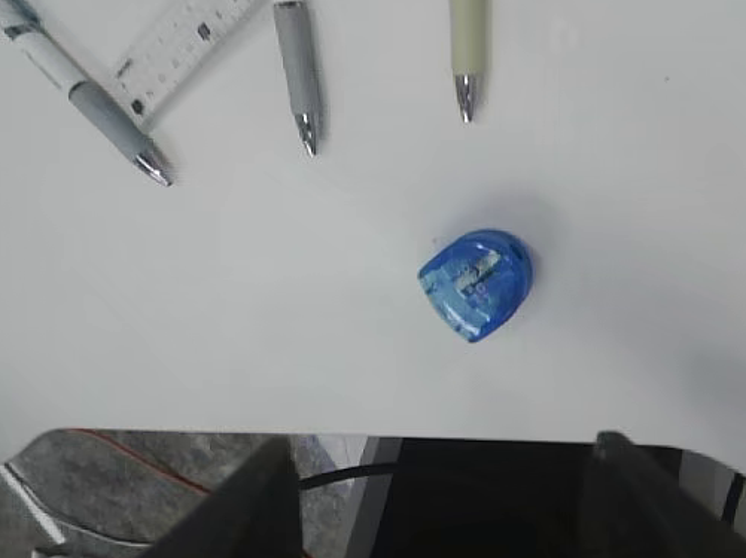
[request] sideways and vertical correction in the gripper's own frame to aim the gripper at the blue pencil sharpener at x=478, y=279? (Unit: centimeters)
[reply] 1.8 right; 3.1 down
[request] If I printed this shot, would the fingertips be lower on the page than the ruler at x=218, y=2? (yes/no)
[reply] Yes.
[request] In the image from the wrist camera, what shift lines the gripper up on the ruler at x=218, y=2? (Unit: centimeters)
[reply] 8.0 left; 6.1 up
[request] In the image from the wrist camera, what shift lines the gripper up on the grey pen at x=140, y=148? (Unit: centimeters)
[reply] 12.1 left; 0.4 up
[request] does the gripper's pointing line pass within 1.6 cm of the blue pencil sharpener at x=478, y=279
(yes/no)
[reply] No.
